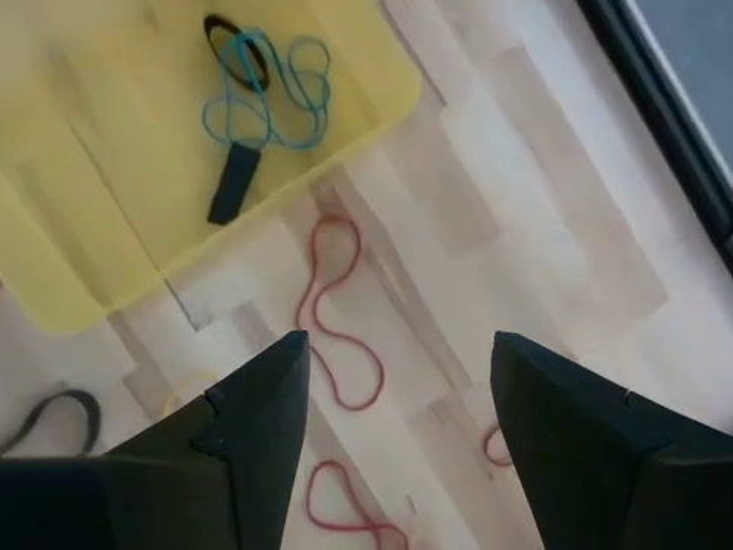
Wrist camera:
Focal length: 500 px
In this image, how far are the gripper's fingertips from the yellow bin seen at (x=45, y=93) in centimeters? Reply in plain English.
The yellow bin sits 33.7 centimeters from the gripper's fingertips.
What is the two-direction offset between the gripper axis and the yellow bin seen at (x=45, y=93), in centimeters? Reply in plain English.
To center the yellow bin seen at (x=45, y=93) on the tool axis, the gripper moves 22.1 centimeters left and 5.3 centimeters up.
